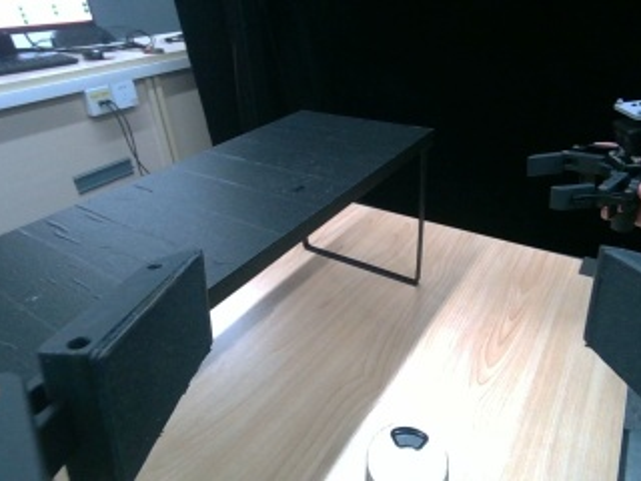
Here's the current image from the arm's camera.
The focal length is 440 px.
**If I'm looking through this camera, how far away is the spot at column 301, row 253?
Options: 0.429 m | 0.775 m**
0.775 m

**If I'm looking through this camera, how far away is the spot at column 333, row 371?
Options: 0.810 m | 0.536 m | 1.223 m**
0.536 m

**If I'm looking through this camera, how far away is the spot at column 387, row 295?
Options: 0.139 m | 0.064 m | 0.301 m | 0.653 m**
0.653 m

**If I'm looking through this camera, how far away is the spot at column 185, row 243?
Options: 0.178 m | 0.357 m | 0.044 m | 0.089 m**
0.357 m

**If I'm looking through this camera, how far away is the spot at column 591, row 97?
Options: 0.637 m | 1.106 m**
1.106 m

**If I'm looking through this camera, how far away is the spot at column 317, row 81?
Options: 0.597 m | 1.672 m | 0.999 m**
1.672 m

